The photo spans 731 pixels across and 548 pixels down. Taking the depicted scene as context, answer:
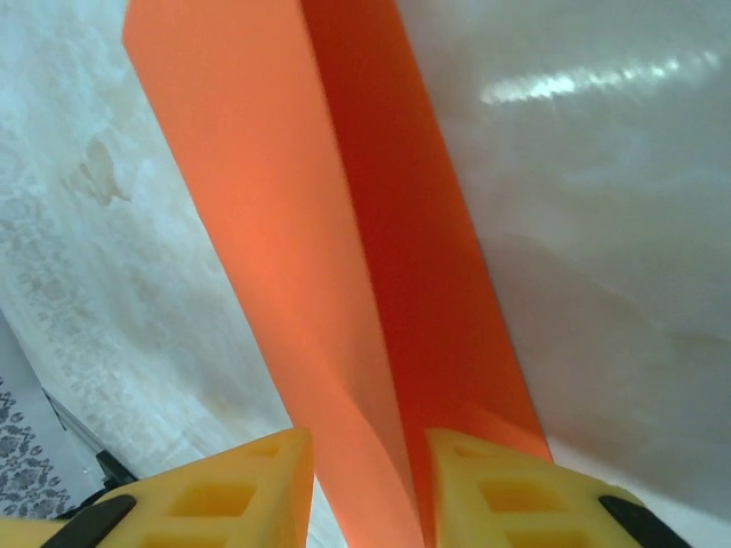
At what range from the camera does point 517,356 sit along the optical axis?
0.091 meters

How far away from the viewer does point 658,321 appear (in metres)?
0.071

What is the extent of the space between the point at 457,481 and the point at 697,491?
0.047 m

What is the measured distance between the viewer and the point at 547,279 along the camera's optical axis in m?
0.080

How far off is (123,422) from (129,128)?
0.288 m

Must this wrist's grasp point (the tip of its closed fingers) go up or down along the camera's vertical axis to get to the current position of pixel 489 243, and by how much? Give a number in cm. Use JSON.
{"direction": "up", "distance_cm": 4.2}

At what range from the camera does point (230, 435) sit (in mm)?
216

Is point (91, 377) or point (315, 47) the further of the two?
point (91, 377)

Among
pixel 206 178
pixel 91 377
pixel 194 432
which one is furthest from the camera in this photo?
pixel 91 377

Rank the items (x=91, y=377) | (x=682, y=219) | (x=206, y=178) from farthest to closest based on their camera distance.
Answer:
1. (x=91, y=377)
2. (x=206, y=178)
3. (x=682, y=219)

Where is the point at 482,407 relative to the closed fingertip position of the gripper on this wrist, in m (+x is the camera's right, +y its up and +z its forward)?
(0.024, 0.008, 0.003)

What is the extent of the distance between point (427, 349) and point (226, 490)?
48mm

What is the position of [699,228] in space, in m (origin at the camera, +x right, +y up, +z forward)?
(0.047, 0.007, 0.063)

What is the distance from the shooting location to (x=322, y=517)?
0.186m

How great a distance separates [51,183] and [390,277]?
0.227m

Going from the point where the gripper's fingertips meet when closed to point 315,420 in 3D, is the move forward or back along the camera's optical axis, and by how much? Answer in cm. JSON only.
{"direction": "forward", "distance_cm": 5.6}

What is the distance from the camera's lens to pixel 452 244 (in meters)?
0.088

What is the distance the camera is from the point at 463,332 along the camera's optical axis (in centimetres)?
9.3

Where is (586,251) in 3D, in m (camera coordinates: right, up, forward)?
(0.037, 0.004, 0.074)

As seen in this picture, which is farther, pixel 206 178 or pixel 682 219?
pixel 206 178

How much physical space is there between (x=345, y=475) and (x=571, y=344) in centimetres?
9.7

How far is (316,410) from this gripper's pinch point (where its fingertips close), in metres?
0.055

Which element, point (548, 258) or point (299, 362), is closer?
point (548, 258)

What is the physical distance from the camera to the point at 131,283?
21.8 centimetres

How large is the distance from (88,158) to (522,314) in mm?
192

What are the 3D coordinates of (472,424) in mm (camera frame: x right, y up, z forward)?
(23, -32, 98)

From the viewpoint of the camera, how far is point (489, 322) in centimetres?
9.0
